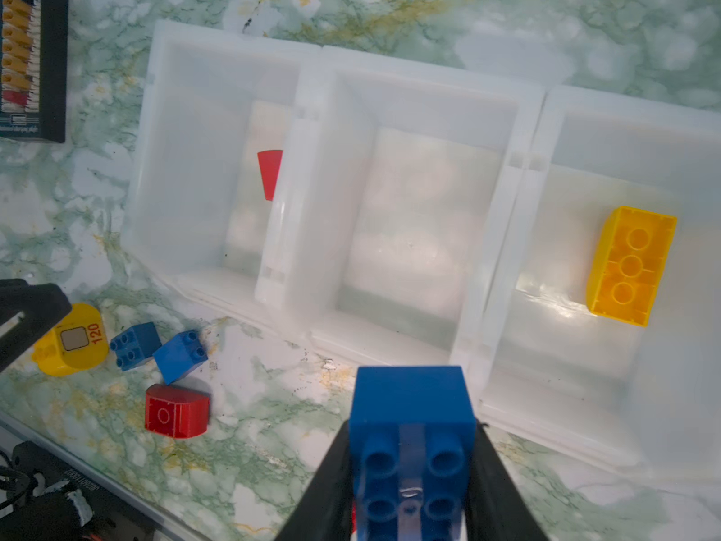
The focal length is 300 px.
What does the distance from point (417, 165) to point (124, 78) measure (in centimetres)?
31.6

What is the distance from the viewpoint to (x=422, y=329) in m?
0.23

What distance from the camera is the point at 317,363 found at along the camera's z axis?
274 mm

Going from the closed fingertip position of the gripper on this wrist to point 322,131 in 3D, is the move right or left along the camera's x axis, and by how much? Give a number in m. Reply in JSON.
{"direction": "left", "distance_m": 0.033}

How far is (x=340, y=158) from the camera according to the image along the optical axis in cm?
20.1

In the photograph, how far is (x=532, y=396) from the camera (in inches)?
7.38

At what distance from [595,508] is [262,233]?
1.076 feet

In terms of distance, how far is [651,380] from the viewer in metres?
0.16

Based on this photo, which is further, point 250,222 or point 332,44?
point 250,222

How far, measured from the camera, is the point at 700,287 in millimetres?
129

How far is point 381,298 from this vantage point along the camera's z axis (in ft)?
0.80

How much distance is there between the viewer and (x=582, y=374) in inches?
7.56

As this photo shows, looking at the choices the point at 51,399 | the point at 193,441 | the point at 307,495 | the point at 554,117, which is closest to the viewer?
the point at 307,495

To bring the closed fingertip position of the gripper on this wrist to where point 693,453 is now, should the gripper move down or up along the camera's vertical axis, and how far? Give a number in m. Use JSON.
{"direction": "down", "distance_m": 0.029}

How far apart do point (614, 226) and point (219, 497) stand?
401 millimetres

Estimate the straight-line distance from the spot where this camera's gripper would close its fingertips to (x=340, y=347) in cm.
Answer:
12.4

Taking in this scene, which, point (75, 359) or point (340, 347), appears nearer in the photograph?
point (340, 347)

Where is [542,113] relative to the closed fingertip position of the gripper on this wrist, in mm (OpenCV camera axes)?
(71, -117, 35)

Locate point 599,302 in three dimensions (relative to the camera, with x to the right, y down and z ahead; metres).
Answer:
(0.148, 0.019, 0.168)

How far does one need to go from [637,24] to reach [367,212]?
8.58 inches

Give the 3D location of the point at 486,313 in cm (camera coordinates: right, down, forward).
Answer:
(6.3, 2.0, 14.3)

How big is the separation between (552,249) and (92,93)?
1.523 feet

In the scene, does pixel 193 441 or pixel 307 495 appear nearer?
pixel 307 495

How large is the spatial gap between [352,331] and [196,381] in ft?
0.63

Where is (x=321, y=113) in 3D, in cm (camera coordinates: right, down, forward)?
(-2.0, -8.2, 17.3)

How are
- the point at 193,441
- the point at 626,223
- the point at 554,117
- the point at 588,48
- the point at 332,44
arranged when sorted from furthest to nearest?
the point at 193,441 → the point at 332,44 → the point at 588,48 → the point at 626,223 → the point at 554,117

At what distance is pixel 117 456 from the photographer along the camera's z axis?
1.212ft
